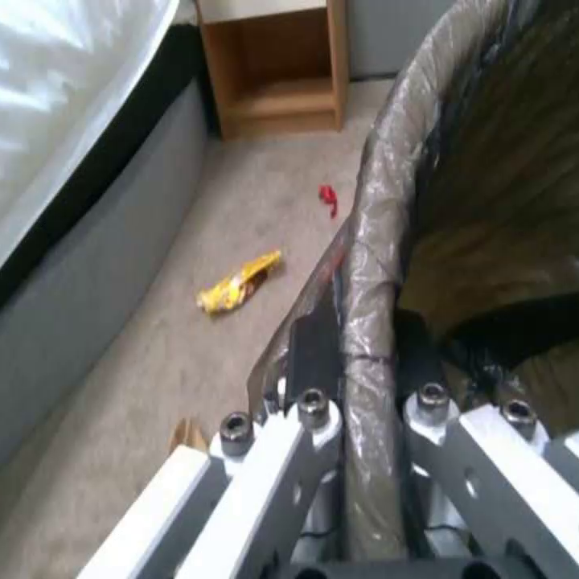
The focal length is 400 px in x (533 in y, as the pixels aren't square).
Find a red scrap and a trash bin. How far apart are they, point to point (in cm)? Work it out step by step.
Red scrap: pixel (327, 200), depth ≈ 100.0 cm
Trash bin: pixel (383, 209), depth ≈ 11.9 cm
Difference in the image plane ≈ 16.0 cm
Depth difference = 100.0 - 11.9 = 88.1 cm
Distance = √(difference in the image plane² + depth difference²) = √(16.0² + 88.1²) = 89.5 cm
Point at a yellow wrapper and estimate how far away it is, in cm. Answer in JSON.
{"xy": [241, 281], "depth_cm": 83.1}
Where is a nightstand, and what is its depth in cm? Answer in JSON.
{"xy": [278, 73], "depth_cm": 140.8}
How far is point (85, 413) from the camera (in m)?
0.659
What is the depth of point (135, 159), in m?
0.845
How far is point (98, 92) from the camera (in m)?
0.679
